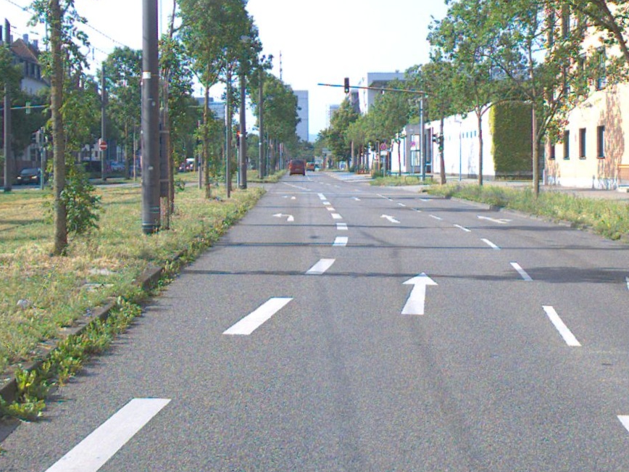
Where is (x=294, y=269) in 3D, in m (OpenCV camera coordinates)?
(-0.29, 0.48, 17.80)

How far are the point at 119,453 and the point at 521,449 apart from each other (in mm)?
2229

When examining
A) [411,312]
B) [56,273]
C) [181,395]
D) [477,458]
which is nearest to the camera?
[477,458]

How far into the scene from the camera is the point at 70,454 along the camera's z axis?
21.2 feet

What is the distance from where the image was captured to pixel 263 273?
1710 centimetres

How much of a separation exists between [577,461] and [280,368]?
319cm

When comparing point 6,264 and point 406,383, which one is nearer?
point 406,383

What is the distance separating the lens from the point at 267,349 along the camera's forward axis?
397 inches

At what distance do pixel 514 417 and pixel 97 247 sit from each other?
13687mm

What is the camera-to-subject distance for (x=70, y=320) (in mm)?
10391

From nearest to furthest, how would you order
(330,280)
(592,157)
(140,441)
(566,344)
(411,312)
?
(140,441), (566,344), (411,312), (330,280), (592,157)

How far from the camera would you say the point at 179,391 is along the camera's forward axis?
8293 mm

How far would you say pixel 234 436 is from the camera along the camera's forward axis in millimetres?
6992

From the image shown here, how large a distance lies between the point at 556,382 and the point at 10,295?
645 centimetres

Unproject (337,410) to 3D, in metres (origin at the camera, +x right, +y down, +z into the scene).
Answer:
(0.15, 1.07, 7.61)

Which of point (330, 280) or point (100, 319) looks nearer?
point (100, 319)

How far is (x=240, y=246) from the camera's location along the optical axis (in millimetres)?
22782

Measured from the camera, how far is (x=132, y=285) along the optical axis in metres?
12.6

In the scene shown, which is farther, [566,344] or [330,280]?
[330,280]

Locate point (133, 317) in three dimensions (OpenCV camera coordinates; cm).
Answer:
(-176, 76, 1159)

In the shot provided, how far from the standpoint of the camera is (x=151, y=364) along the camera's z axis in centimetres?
932

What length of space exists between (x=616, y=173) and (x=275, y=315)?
4560 centimetres

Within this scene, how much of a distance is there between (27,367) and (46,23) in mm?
9292
